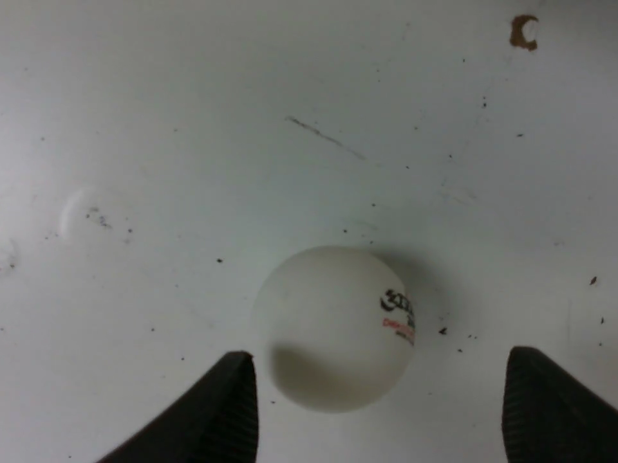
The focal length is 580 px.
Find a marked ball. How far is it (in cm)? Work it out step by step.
Location: (333, 328)
Edge pixels: (300, 252), (370, 403)
Apparent size = √((370 − 300)² + (403 − 252)²) = 166 px
Real size ≈ 3.9 cm
Depth = focal length × real size ÷ apparent size = 580 × 3.9 ÷ 166 = 13.6 cm
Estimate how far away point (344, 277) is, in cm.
13.1
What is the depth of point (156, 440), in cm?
8.2
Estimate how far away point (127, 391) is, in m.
0.160
